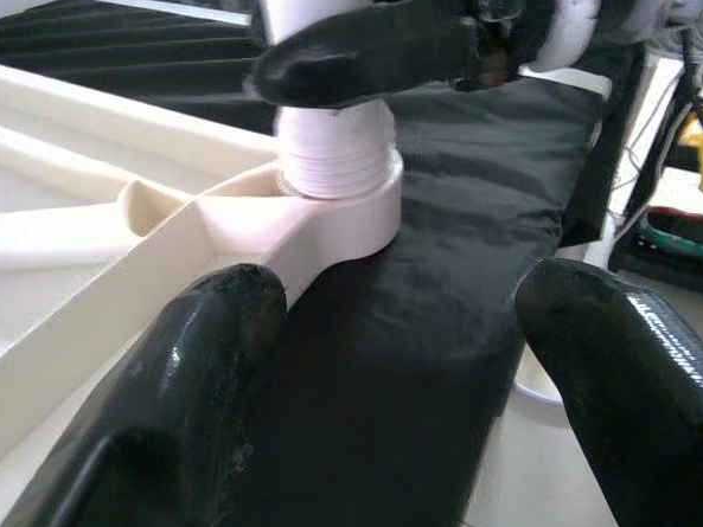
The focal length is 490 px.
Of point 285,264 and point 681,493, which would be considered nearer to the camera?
point 681,493

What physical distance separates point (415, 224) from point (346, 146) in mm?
73

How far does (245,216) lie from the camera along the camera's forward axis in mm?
203

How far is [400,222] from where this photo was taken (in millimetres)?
240

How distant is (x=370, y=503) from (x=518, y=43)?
0.492ft

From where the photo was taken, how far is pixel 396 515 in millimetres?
147

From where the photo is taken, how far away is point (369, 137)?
0.187 meters

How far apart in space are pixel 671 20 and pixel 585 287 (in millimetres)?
170

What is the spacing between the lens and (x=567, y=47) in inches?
5.71

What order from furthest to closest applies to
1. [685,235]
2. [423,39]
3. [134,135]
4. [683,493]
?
1. [685,235]
2. [134,135]
3. [423,39]
4. [683,493]

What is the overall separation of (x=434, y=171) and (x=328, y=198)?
0.326 ft

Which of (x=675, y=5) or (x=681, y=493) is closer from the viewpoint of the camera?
(x=681, y=493)

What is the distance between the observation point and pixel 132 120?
0.866 ft

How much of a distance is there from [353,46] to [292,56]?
16 mm

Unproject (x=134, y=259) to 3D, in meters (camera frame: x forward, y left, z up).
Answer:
(0.176, 0.079, 0.001)

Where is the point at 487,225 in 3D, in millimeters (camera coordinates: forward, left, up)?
(238, -67, 19)

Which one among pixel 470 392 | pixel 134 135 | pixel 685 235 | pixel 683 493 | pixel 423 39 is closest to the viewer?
pixel 683 493

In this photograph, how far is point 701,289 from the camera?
0.866 metres

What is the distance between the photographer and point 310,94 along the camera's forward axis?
0.431ft

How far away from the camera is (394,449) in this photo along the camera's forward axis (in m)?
0.161

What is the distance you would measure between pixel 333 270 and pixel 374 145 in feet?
0.206

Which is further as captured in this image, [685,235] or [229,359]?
[685,235]

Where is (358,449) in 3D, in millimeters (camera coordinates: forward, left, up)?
(162, -2, -62)
